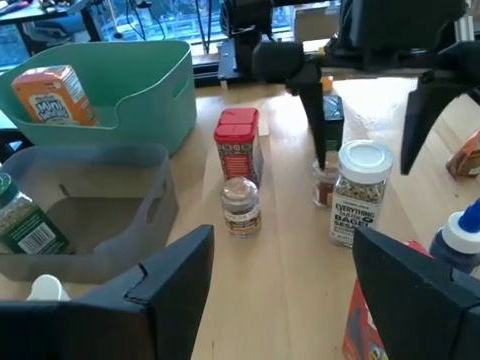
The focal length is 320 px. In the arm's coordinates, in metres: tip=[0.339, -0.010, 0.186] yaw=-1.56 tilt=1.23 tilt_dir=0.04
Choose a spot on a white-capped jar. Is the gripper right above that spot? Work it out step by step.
White-capped jar: pixel (364, 155)
Where the gripper would land: below the image
Gap right in the image: about 0.076 m
Gap up in the image: about 0.152 m
Image right, in the arm's axes = (cos(yaw), sin(yaw)) = (cos(-1.56), sin(-1.56)) = (0.011, -1.000)
Image up, in the arm's axes = (-sin(yaw), cos(yaw)) = (1.000, 0.011)
Move = gap right * image right + gap up * image up = 0.076 * (0.011, -1.000) + 0.152 * (1.000, 0.011) = (0.153, -0.074) m
Goal = tip + move = (0.339, -0.010) + (0.153, -0.074) = (0.492, -0.084) m
Length of the move = sqrt(0.153^2 + (-0.074)^2) = 0.170 m
Lined up (within 0.02 m)? 0.170 >= 0.02, so no
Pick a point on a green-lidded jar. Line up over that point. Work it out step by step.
Green-lidded jar: pixel (11, 215)
Where the gripper would land: below the image
Gap right in the image: about -0.246 m
Gap up in the image: about 0.137 m
Image right, in the arm's axes = (cos(yaw), sin(yaw)) = (cos(-1.56), sin(-1.56)) = (0.011, -1.000)
Image up, in the arm's axes = (-sin(yaw), cos(yaw)) = (1.000, 0.011)
Move = gap right * image right + gap up * image up = -0.246 * (0.011, -1.000) + 0.137 * (1.000, 0.011) = (0.134, 0.248) m
Goal = tip + move = (0.339, -0.010) + (0.134, 0.248) = (0.473, 0.238) m
Length of the move = sqrt(0.134^2 + 0.248^2) = 0.282 m
Lined up to begin with (within 0.02 m)? 0.282 >= 0.02, so no
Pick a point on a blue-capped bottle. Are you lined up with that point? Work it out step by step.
Blue-capped bottle: pixel (462, 239)
Where the gripper would land: below the image
Gap right in the image: about 0.124 m
Gap up in the image: about 0.073 m
Image right, in the arm's axes = (cos(yaw), sin(yaw)) = (cos(-1.56), sin(-1.56)) = (0.011, -1.000)
Image up, in the arm's axes = (-sin(yaw), cos(yaw)) = (1.000, 0.011)
Move = gap right * image right + gap up * image up = 0.124 * (0.011, -1.000) + 0.073 * (1.000, 0.011) = (0.074, -0.123) m
Goal = tip + move = (0.339, -0.010) + (0.074, -0.123) = (0.413, -0.133) m
Length of the move = sqrt(0.074^2 + (-0.123)^2) = 0.144 m
Lined up (within 0.02 m)? 0.144 >= 0.02, so no
